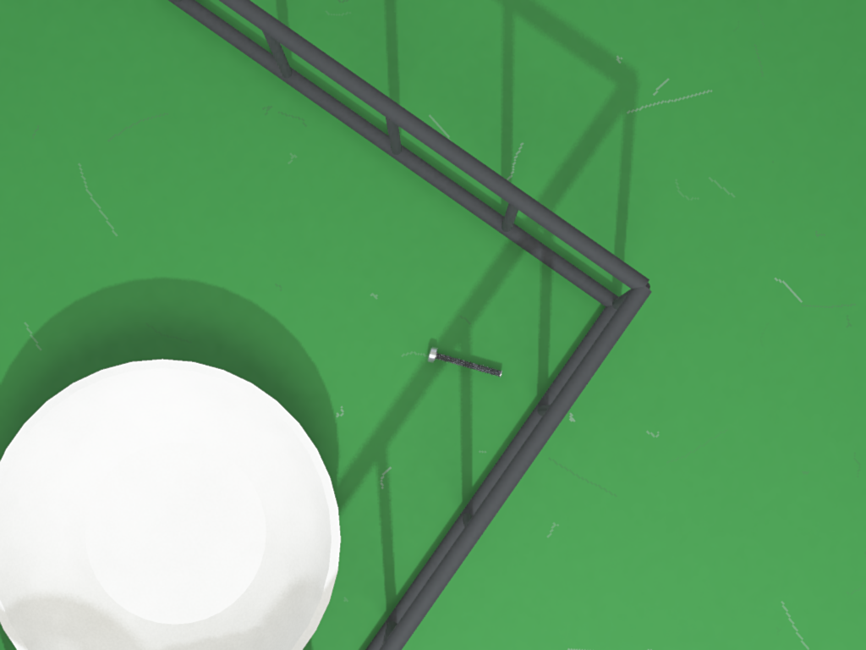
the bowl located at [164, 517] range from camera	59.9 centimeters.
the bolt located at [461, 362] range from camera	60.2 centimeters.
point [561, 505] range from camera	60.3 centimeters.
